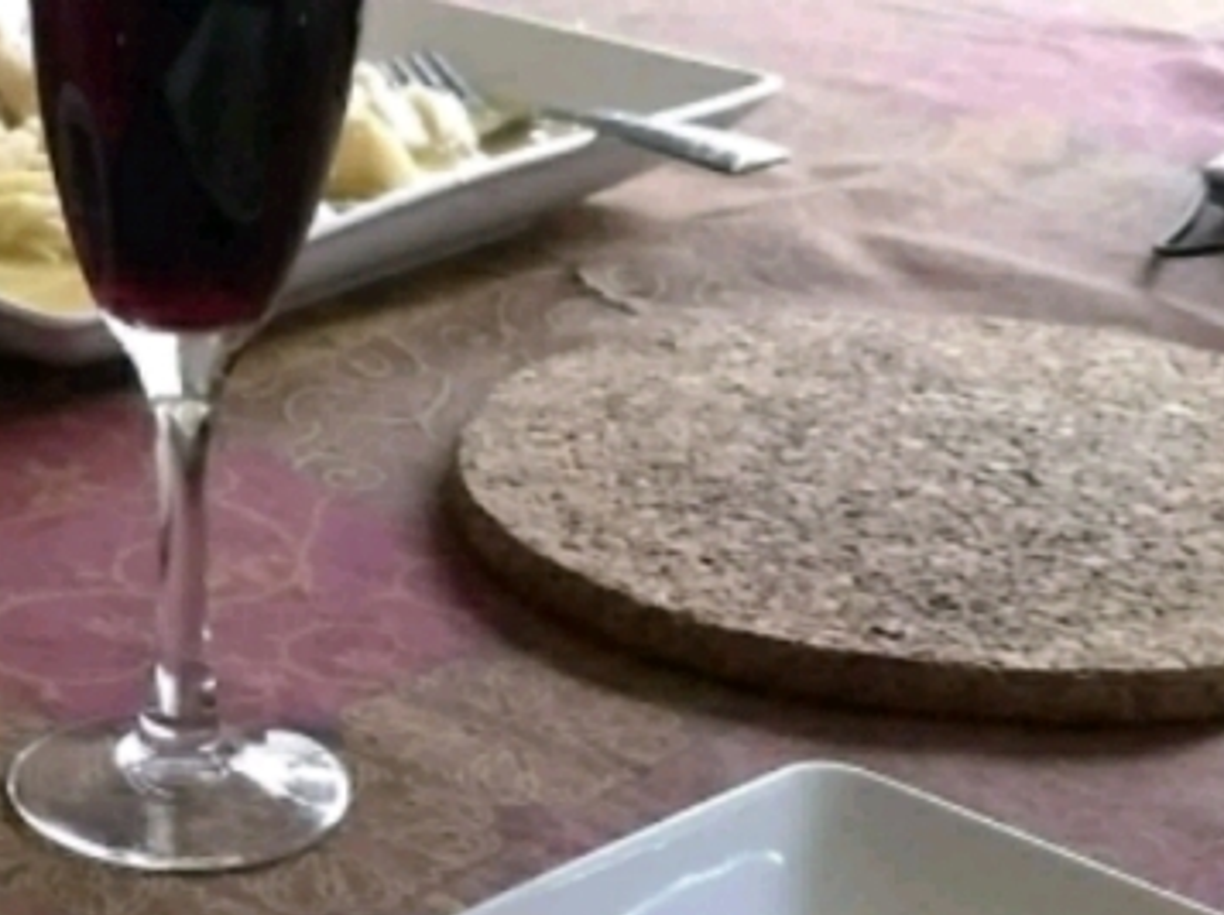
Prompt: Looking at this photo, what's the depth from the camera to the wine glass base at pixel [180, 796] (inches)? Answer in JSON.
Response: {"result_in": 32.0}

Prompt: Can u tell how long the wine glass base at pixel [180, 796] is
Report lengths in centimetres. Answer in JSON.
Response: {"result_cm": 6.3}

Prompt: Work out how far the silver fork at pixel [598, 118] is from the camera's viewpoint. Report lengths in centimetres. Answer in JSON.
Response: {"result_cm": 109.9}

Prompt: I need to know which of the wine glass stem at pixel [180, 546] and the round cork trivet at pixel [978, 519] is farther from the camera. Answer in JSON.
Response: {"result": "round cork trivet"}

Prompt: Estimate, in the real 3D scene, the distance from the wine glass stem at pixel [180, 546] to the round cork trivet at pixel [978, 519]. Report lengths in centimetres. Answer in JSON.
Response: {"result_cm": 19.8}

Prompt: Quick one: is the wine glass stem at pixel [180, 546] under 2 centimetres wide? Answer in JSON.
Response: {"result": true}

